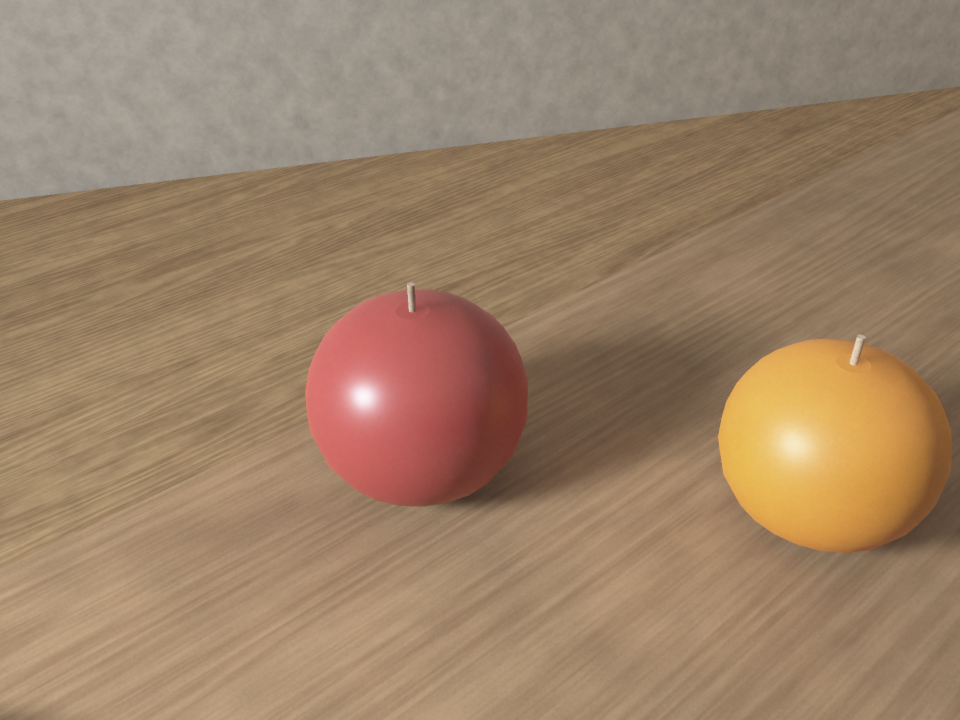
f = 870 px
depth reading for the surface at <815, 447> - 266 millimeters.
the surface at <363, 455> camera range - 284 millimeters.
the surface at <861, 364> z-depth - 278 millimeters.
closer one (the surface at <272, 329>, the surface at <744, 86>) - The surface at <272, 329>.
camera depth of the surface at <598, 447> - 349 millimeters.
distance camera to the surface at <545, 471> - 338 millimeters.
